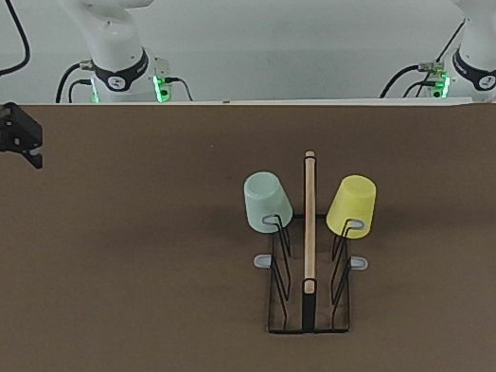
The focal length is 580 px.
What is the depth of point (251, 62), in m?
1.93
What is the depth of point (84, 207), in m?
1.08
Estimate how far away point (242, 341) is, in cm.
93.6
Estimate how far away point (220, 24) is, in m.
1.81
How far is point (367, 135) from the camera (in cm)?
120.3
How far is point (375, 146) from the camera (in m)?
1.19
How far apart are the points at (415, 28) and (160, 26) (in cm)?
80.1
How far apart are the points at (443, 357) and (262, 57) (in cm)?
129.9
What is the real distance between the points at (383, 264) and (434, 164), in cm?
26.5
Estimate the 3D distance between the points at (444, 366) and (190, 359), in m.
0.40
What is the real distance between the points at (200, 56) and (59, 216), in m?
0.99
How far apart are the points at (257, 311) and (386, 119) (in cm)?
51.8
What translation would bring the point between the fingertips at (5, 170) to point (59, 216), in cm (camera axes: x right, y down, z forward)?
-6.5, 5.8, 31.9
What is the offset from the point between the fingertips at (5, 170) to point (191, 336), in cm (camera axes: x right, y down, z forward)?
20.5, 25.3, 18.7
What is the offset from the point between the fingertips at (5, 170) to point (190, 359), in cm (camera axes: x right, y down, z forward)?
20.8, 28.4, 16.4
